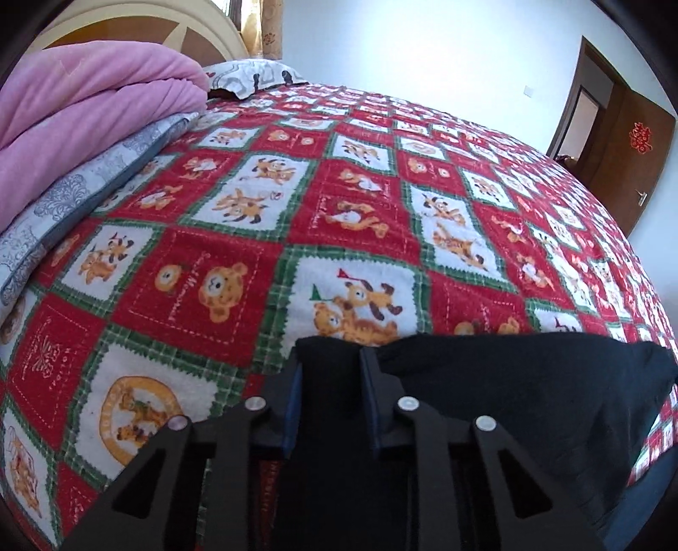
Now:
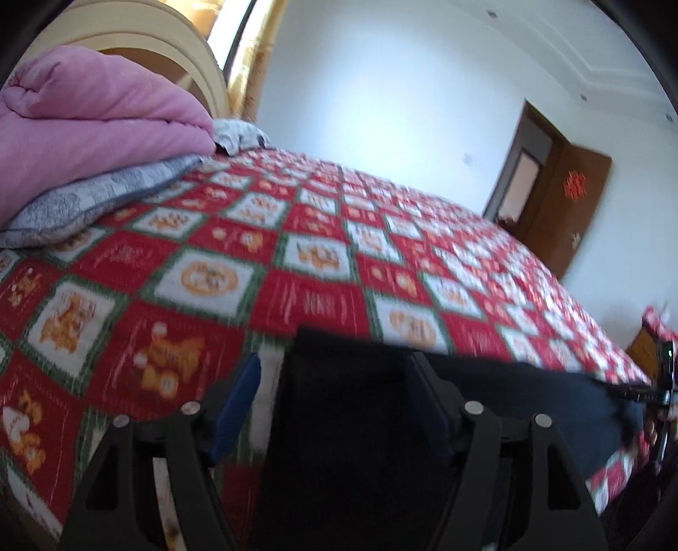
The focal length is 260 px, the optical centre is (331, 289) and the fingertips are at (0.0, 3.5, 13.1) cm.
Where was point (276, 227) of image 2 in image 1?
[285, 214]
